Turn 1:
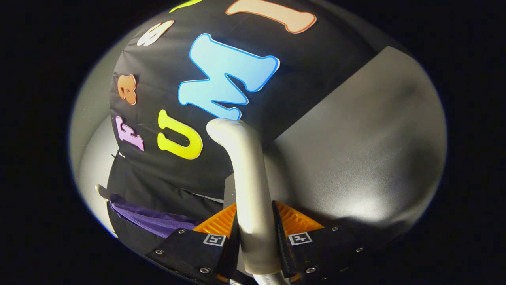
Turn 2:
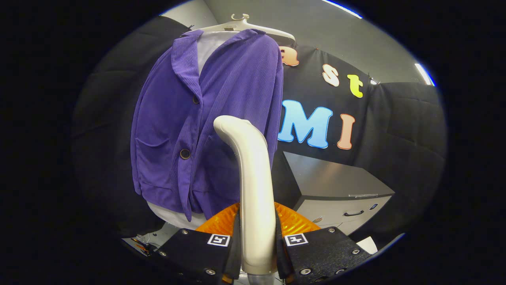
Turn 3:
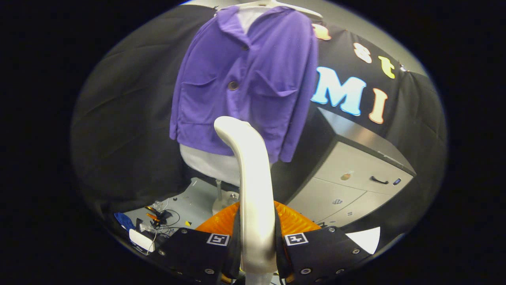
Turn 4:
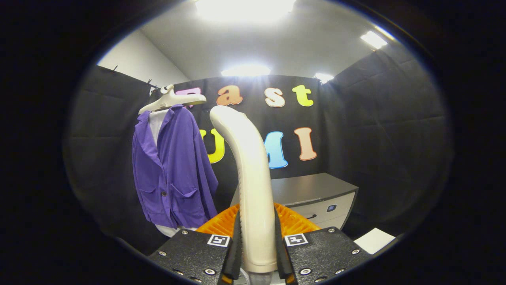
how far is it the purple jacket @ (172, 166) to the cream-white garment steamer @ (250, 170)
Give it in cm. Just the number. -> 42.0
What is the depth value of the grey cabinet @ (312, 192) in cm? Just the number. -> 44.1
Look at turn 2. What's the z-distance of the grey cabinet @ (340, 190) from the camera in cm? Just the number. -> 29.3
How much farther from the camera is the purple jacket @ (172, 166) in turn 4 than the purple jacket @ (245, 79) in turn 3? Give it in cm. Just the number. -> 15.4
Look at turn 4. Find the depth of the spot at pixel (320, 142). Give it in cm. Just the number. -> 102.0
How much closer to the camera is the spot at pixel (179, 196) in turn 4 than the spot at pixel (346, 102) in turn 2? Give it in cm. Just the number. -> 39.8
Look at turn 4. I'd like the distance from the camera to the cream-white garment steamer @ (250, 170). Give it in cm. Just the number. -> 12.0
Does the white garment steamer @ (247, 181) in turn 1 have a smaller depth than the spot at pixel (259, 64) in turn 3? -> yes
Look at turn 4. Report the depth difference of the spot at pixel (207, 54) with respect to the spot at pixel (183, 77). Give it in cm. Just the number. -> -54.9
